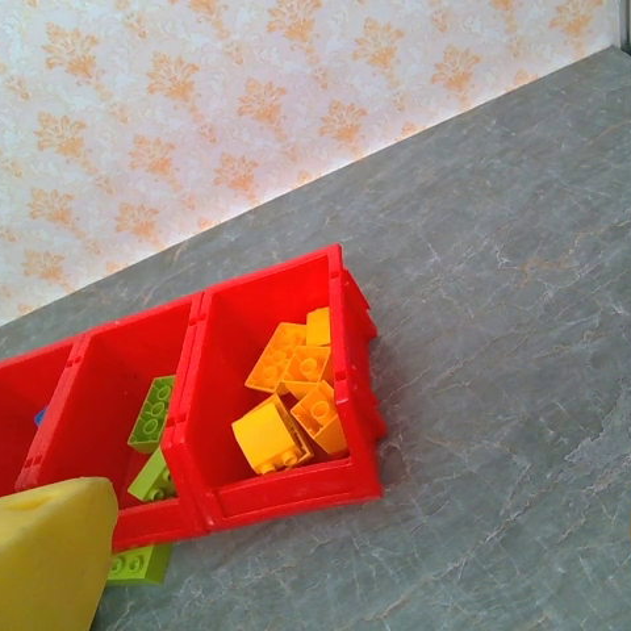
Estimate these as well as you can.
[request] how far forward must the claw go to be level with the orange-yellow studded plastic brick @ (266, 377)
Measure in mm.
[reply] 249 mm
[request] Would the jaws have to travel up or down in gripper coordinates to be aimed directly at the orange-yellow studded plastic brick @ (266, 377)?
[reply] down
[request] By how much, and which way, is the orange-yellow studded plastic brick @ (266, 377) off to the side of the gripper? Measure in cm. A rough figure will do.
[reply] 8 cm left
